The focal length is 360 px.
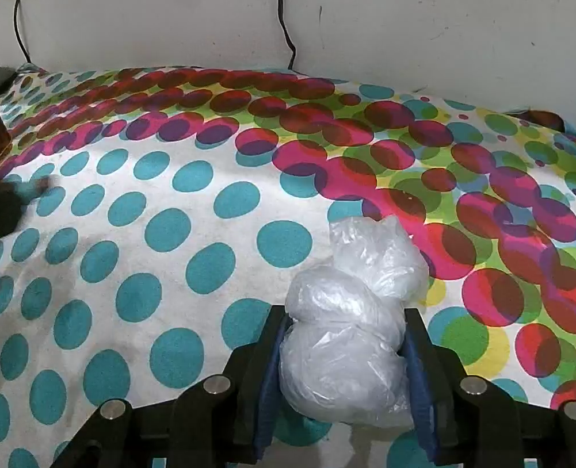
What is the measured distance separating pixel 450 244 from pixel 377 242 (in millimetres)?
52

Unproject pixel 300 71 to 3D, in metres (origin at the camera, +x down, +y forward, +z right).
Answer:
(-0.125, 0.253, 0.006)

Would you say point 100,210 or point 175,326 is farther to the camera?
point 100,210

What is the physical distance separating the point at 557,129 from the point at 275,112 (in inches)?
7.89

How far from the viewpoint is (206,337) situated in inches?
5.12

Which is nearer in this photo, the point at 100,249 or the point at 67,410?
the point at 67,410

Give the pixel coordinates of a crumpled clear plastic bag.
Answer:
(350, 328)

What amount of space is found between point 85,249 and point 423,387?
0.17 m

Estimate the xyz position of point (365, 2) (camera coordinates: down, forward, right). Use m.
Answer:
(-0.152, 0.193, 0.045)

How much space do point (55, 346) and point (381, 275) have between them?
0.14 meters

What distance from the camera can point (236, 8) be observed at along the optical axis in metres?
0.23

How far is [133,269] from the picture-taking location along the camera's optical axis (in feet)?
0.50

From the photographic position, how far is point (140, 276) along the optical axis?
151 mm

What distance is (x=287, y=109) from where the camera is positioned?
0.22 meters

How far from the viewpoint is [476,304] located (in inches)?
4.91

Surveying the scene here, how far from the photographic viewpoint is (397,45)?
208mm

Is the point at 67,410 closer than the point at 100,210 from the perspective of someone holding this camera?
Yes

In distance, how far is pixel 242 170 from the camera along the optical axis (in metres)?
0.18
